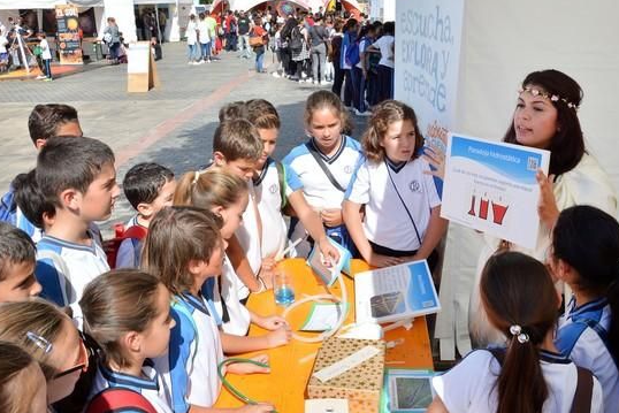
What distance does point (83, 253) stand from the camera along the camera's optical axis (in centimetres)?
235

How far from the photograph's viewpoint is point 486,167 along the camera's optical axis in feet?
7.22

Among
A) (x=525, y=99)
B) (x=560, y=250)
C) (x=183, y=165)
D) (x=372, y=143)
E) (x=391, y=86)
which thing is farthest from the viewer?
(x=391, y=86)

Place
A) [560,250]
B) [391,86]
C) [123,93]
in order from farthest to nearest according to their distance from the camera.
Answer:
[123,93] → [391,86] → [560,250]

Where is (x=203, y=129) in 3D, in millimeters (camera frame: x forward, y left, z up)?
(9847, 1827, 1326)

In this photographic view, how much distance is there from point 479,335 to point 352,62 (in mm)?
9595

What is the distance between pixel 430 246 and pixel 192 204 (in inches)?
52.4

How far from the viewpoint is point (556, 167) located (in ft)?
7.62

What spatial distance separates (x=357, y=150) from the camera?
3.36m

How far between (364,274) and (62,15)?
20.5 m

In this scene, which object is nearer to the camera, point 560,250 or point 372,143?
point 560,250

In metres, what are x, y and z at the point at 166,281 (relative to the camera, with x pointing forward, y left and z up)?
(1.98, 0.49, -0.26)

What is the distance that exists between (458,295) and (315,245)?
100 cm

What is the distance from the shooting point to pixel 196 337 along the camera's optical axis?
194 cm

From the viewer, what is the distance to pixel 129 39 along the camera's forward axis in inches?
943

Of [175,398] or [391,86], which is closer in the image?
[175,398]

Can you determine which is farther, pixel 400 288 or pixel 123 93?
pixel 123 93

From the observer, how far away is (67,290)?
2.25 meters

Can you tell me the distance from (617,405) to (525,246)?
1.98 feet

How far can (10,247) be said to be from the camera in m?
1.97

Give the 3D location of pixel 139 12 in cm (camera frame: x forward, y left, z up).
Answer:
(2698, 797, 915)

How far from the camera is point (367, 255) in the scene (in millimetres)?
3044

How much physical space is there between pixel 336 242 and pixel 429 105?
0.94 m
